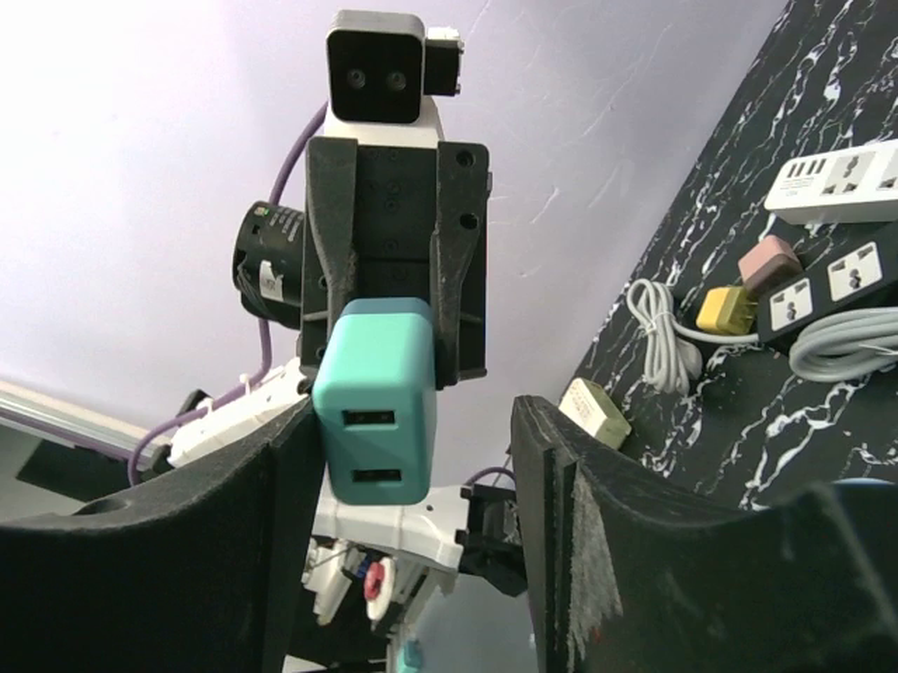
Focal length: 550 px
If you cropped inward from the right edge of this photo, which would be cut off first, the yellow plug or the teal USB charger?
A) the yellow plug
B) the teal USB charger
A) the yellow plug
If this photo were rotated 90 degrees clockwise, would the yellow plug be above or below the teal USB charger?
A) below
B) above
A) below
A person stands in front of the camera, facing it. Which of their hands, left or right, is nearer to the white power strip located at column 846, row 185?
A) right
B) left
B) left
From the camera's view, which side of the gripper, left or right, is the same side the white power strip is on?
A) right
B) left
A) right
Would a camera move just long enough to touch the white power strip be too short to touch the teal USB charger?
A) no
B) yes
A) no
